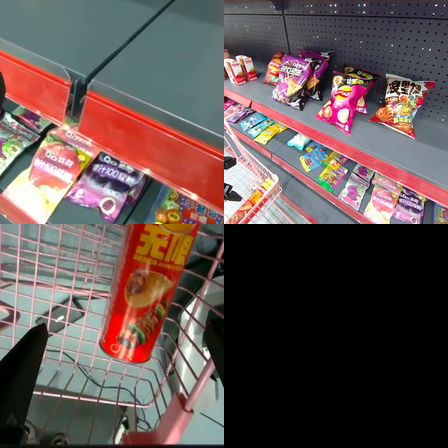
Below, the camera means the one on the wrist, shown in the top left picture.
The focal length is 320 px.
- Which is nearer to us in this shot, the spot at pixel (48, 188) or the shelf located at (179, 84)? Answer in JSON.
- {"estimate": "shelf located at (179, 84)"}
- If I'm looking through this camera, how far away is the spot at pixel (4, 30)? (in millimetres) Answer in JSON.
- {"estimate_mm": 305}
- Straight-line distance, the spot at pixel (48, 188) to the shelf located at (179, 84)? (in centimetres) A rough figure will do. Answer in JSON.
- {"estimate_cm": 48}
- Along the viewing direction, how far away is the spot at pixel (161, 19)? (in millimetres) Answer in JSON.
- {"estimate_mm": 325}
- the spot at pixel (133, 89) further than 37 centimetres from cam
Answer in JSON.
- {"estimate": false}
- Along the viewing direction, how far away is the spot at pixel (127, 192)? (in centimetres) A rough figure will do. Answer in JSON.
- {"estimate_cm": 64}
